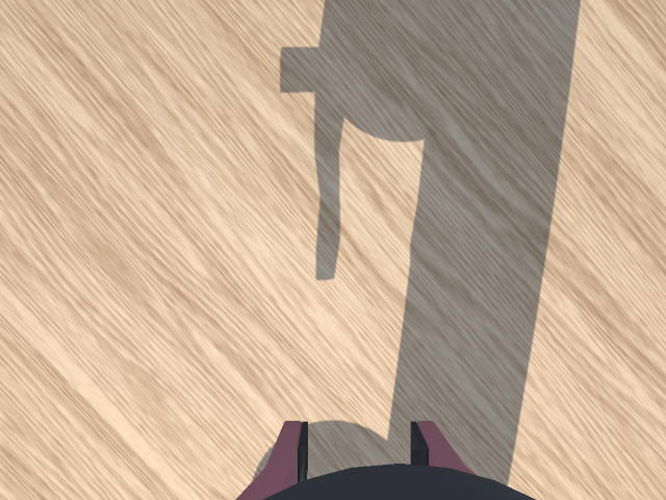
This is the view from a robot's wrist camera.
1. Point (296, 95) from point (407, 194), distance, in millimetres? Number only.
77
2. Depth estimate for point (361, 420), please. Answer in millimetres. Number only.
204
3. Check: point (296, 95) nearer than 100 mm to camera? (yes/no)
No.
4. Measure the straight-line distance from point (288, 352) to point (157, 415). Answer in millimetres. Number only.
76
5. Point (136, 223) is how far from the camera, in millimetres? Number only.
199
